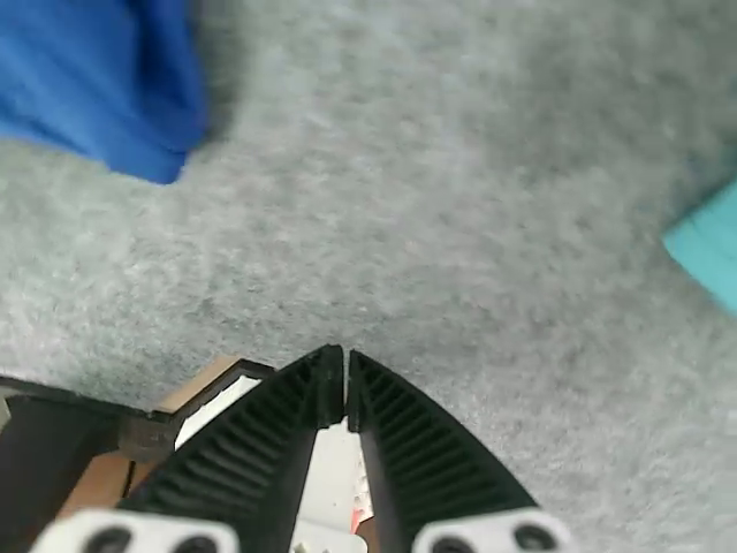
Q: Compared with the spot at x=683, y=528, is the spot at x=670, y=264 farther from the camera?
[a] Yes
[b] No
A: b
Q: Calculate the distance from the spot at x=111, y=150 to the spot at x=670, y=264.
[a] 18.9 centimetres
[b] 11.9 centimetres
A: a
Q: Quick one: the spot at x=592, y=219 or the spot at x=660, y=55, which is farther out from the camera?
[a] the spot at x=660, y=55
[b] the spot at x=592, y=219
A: b
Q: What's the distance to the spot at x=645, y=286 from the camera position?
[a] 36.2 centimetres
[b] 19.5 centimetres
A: b
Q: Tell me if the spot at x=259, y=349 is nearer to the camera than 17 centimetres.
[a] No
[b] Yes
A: a
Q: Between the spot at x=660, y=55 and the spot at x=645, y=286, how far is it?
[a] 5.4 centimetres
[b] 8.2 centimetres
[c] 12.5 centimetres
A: b
